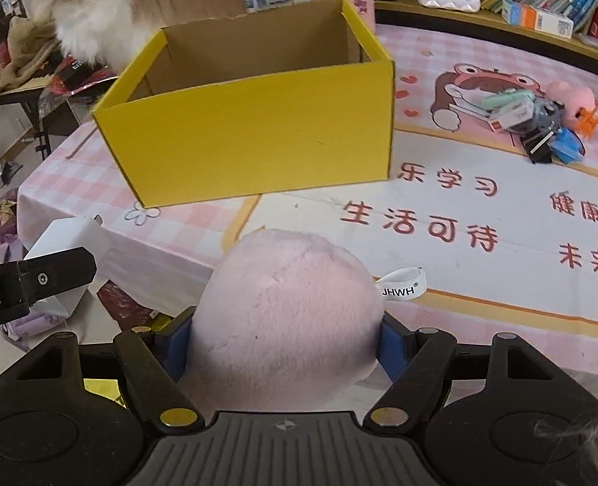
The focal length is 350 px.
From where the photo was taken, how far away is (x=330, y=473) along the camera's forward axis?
4.5 centimetres

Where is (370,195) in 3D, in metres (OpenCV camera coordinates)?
(0.064, -0.042, 0.311)

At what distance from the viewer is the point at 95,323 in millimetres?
1099

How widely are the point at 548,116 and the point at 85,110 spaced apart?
1.502 metres

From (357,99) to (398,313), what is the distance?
0.158m

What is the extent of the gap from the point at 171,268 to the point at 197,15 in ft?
1.115

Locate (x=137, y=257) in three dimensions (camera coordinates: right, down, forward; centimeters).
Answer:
(-15.6, 1.6, 32.5)

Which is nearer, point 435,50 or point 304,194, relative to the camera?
point 304,194

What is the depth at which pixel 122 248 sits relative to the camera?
13.06 inches

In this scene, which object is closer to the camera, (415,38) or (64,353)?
(64,353)

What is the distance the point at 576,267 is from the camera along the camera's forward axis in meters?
0.237

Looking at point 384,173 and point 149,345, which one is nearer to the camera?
point 149,345

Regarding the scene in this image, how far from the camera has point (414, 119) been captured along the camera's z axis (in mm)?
376

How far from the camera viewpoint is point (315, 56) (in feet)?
1.362

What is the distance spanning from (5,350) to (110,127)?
131.1cm

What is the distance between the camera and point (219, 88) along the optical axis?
235 mm

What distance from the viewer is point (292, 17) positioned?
37.2cm

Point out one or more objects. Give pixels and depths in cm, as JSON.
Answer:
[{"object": "soft pink plush toy", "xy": [287, 317], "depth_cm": 10.5}]
